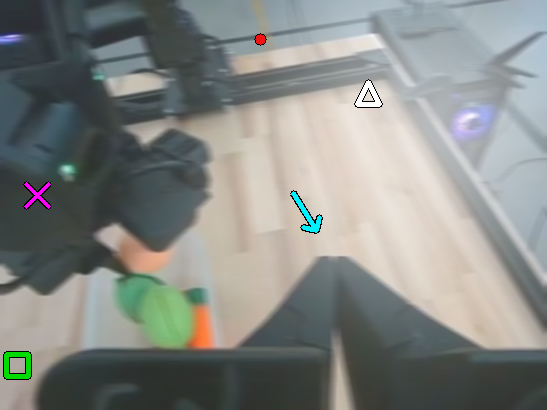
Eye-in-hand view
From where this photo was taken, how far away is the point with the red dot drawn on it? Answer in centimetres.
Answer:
~266.6 cm
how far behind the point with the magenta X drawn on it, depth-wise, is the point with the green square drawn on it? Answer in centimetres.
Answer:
~24.8 cm
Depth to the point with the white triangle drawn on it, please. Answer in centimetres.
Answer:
~69.0 cm
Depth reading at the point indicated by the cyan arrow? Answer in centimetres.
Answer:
~50.2 cm
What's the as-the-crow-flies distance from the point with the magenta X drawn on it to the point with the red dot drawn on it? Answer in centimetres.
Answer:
~274.6 cm
